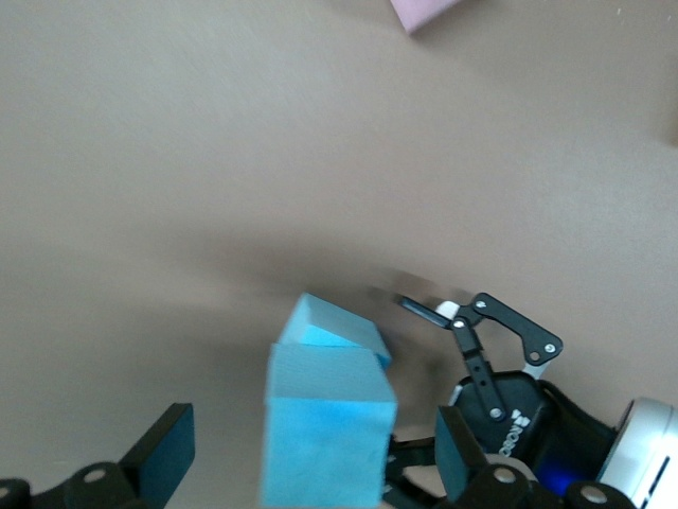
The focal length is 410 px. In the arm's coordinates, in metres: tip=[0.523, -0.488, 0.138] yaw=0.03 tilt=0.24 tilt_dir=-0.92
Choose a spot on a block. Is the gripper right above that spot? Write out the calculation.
Block: pixel (331, 398)
Where the gripper would land: (299, 287)
Offset right in the picture ≈ 0.009 m
Offset up in the picture ≈ -0.011 m
Picture right, in the arm's axes = (cos(yaw), sin(yaw)) = (cos(0.03), sin(0.03)) = (1.000, 0.030)
Picture up, in the arm's axes = (-sin(yaw), cos(yaw)) = (-0.030, 1.000)
Move = offset right * picture right + offset up * picture up = 0.009 * (1.000, 0.030) + (-0.011) * (-0.030, 1.000) = (0.009, -0.011) m
New position = tip + move = (0.523, -0.488) + (0.009, -0.011) = (0.532, -0.499) m
Length of the move = sqrt(0.009^2 + (-0.011)^2) = 0.014 m
Lined up (within 0.02 m)? 0.014 < 0.02, so yes
